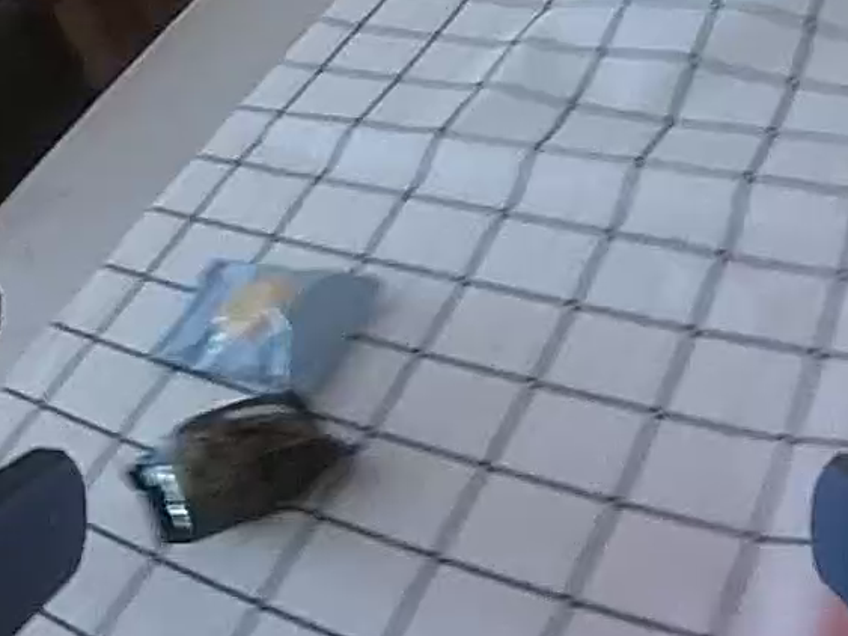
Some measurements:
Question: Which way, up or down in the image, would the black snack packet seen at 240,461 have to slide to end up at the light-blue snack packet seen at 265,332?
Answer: up

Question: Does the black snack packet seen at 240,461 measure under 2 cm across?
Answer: no

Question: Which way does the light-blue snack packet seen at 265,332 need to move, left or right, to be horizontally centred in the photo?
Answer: right

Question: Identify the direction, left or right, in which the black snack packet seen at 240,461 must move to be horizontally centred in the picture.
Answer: right

